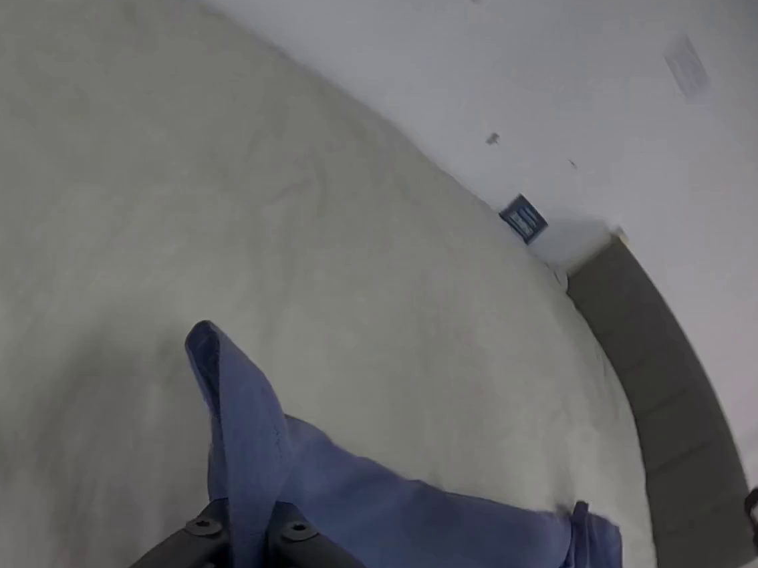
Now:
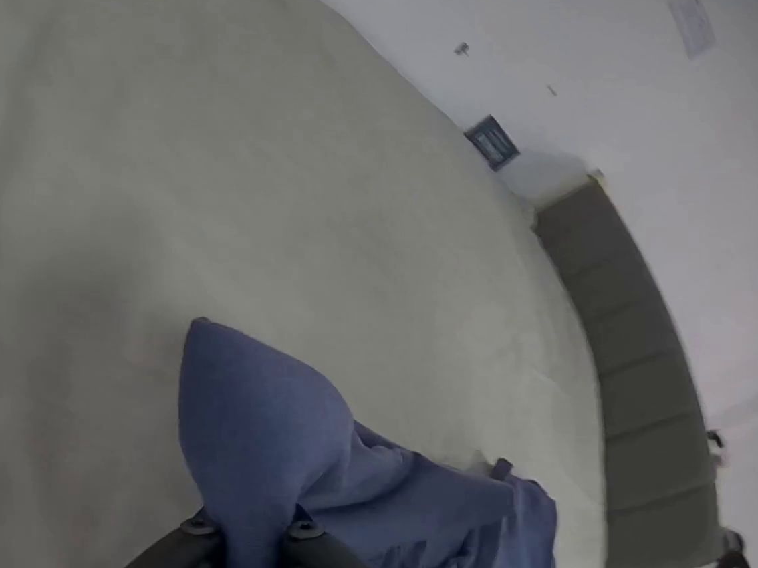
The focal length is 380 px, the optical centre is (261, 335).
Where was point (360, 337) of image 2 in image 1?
[469, 422]
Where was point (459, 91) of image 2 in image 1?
[492, 176]
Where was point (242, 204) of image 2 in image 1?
[394, 339]
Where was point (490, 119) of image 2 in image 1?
[520, 198]
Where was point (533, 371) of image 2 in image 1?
[581, 426]
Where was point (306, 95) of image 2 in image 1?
[399, 229]
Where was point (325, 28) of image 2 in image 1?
[385, 145]
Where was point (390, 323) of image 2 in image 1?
[483, 409]
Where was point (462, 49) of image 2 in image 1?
[492, 139]
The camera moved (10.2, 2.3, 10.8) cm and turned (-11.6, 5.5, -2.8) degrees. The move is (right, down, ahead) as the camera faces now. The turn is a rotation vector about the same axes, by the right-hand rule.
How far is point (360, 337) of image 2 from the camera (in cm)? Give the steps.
Same point in image 1: (469, 422)
Lens distortion: too large to triangulate
Depth ≈ 26.2 cm
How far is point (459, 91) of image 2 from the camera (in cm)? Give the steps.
Same point in image 1: (492, 176)
Lens distortion: too large to triangulate
Depth ≈ 85.2 cm
